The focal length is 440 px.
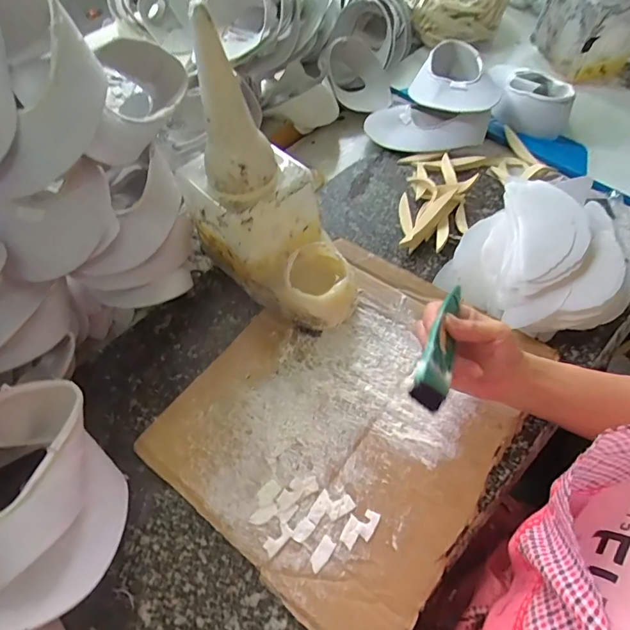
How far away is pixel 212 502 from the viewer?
1.250ft

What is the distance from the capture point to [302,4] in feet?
1.967

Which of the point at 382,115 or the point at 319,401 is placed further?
the point at 382,115

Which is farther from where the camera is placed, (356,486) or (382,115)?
(382,115)

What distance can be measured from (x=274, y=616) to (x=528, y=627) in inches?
7.36

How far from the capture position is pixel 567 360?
445 mm

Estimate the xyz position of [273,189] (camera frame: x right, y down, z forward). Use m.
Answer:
(-0.040, -0.120, 0.424)

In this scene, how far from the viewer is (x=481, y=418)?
40.9cm

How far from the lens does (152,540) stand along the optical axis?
37.5 cm

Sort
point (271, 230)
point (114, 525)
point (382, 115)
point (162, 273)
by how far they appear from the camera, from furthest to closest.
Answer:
point (382, 115) > point (162, 273) > point (271, 230) > point (114, 525)

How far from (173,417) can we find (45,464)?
0.117m

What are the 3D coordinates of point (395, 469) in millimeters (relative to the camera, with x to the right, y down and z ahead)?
(71, 136, 388)

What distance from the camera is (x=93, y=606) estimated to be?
353mm

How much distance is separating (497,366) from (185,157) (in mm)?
496

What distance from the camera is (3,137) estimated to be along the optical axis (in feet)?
1.132

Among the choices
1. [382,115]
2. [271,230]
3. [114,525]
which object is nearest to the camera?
[114,525]

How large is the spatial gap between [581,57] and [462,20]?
0.643 ft

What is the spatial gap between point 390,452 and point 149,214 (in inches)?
13.58

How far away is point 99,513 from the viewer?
0.359 meters

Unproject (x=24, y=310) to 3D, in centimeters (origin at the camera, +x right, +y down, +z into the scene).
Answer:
(-26.7, -0.4, 40.6)

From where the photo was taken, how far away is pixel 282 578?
347 mm

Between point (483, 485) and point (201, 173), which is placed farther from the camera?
point (201, 173)

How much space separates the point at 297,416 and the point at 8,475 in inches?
11.03
